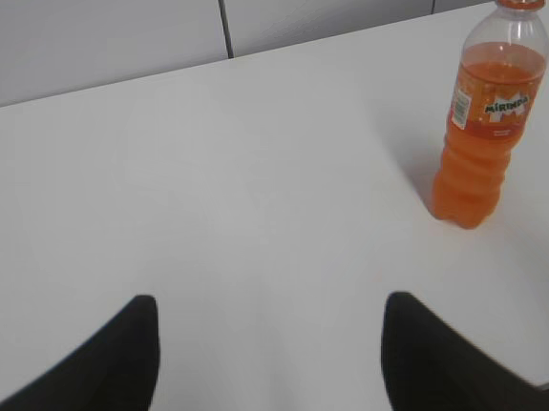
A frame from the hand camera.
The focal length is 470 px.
the label @ (x=487, y=110) relative offset (hand frame) (mm; count right and up and forward as positive): [+172, +2, +266]
the bottle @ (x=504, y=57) relative offset (hand frame) (mm; use signs: + is right and up and forward): [+173, +42, +257]
